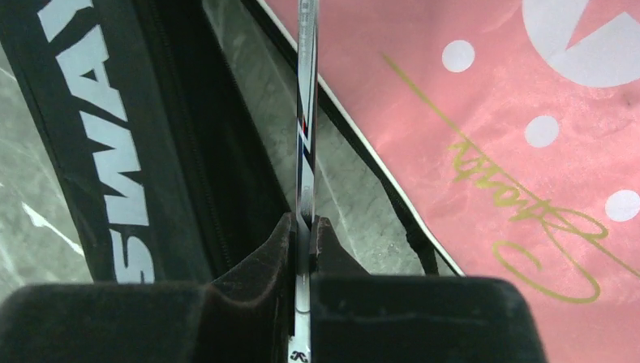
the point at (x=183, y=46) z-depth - 191mm.
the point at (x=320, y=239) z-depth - 109mm.
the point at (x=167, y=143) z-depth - 190mm.
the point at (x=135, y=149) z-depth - 203mm.
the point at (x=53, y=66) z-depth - 212mm.
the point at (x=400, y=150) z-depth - 200mm.
